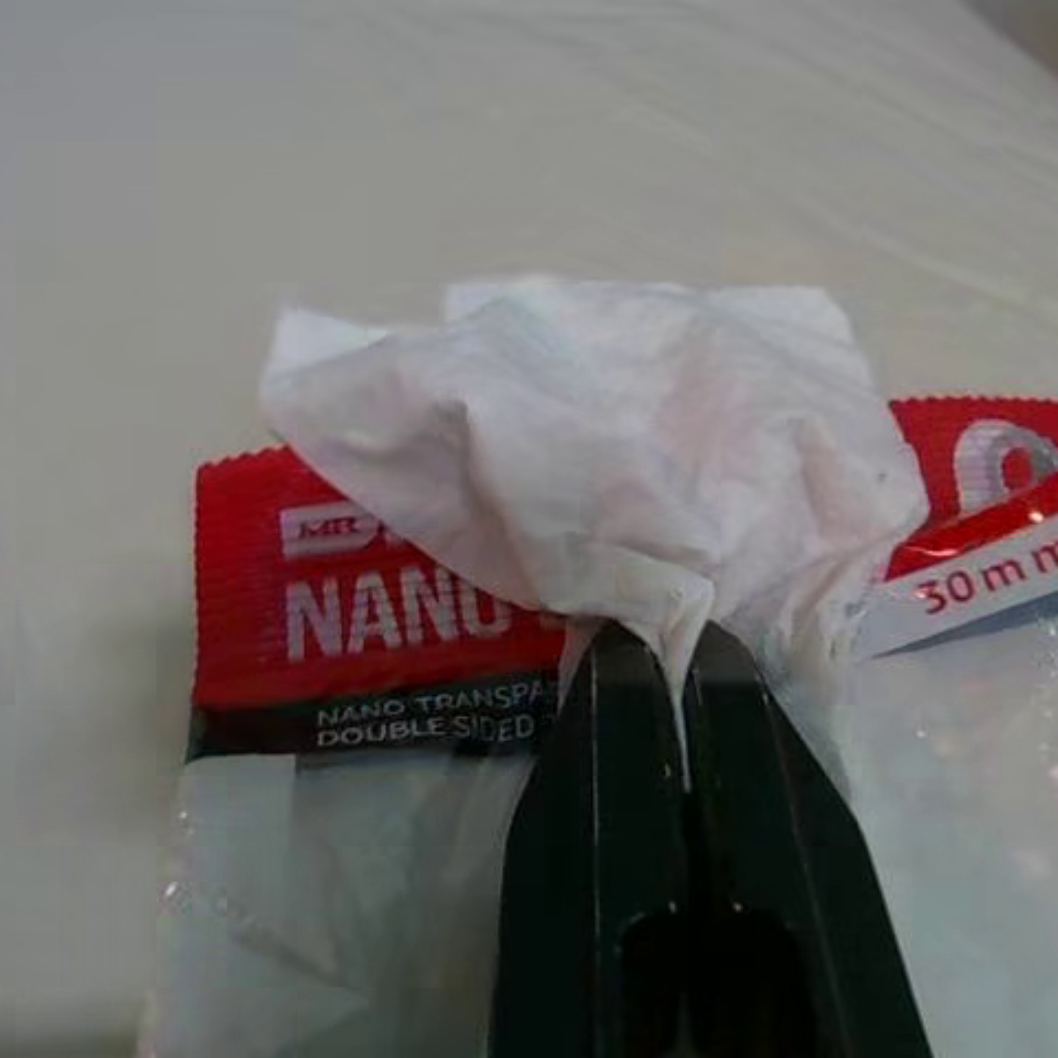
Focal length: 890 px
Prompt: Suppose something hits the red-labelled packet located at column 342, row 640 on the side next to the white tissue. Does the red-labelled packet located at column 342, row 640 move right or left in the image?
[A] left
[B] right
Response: [A] left

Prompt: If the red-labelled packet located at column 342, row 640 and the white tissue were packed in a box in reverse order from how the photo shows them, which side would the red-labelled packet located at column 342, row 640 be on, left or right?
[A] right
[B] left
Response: [A] right

